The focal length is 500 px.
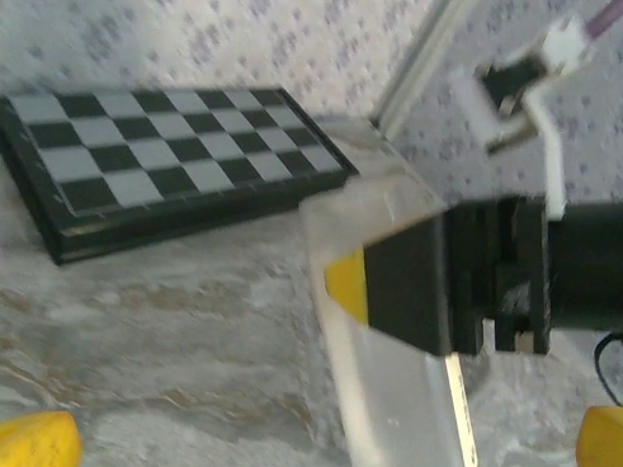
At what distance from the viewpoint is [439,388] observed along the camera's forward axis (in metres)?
0.23

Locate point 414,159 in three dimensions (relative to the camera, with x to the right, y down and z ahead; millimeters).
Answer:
(177, -127, 861)

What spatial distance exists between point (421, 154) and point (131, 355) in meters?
0.61

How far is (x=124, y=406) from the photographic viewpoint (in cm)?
36.1

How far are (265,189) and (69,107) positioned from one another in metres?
0.21

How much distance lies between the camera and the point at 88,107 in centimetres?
51.0

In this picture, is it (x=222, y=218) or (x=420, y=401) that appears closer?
(x=420, y=401)

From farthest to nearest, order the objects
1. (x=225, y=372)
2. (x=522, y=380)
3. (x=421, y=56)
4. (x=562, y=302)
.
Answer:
1. (x=421, y=56)
2. (x=522, y=380)
3. (x=225, y=372)
4. (x=562, y=302)

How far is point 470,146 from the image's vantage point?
77.8 cm

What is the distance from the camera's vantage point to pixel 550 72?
0.19 m

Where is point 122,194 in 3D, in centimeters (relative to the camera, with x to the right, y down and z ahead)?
(-16.8, -3.4, 44.6)

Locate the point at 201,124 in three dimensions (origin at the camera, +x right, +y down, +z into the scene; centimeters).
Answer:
(-12.4, -12.1, 56.3)

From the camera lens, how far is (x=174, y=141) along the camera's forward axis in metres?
0.53

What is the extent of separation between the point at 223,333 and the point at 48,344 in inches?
5.40

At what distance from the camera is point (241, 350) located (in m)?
0.43

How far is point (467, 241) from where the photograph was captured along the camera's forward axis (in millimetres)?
197

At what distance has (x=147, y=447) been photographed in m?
0.35

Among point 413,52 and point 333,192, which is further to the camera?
point 413,52

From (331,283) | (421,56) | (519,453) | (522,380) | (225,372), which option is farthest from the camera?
(421,56)

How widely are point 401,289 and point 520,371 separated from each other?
16.62 inches

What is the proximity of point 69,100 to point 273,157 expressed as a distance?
217mm

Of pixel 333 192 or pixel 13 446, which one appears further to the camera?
pixel 333 192

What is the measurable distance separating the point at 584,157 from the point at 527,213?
56.0 cm
